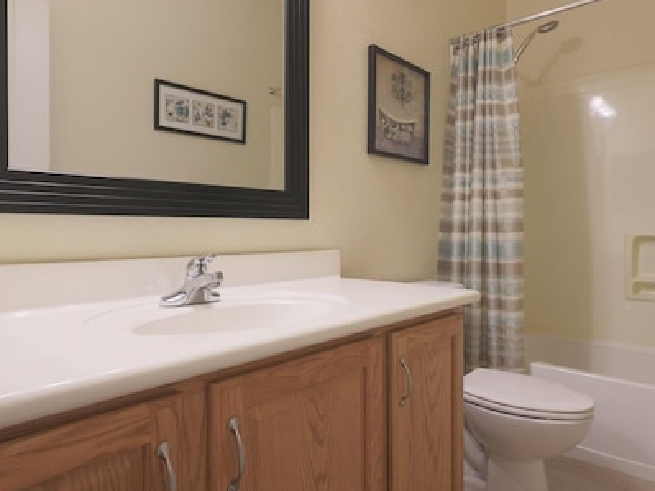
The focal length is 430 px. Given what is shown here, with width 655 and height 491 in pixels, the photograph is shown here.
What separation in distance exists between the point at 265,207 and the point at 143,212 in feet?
1.17

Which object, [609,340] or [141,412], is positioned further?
[609,340]

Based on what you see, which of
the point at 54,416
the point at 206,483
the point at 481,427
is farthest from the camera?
the point at 481,427

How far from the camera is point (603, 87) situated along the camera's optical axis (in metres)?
2.24

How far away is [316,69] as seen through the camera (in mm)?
1461

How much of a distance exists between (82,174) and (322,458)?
790 mm

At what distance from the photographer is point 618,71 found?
219 cm

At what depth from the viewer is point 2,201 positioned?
86cm

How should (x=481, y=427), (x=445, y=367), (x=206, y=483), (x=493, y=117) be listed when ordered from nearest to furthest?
(x=206, y=483) → (x=445, y=367) → (x=481, y=427) → (x=493, y=117)

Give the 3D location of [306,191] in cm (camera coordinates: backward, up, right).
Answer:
(-141, 18, -7)

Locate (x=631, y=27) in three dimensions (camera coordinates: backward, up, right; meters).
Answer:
(-2.14, 1.15, 1.61)

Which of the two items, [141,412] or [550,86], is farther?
[550,86]

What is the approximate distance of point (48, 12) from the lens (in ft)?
3.01

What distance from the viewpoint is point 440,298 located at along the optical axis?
3.49ft

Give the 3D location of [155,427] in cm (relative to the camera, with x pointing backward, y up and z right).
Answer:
(-58, -23, -22)

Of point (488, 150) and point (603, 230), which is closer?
point (488, 150)

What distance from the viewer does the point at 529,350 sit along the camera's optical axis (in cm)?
250

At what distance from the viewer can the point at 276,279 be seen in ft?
4.25

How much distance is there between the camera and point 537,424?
53.3 inches

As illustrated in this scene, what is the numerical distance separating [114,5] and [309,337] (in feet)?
3.01

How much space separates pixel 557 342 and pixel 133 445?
2413mm

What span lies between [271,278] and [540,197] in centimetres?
192

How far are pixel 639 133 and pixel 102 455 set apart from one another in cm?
262
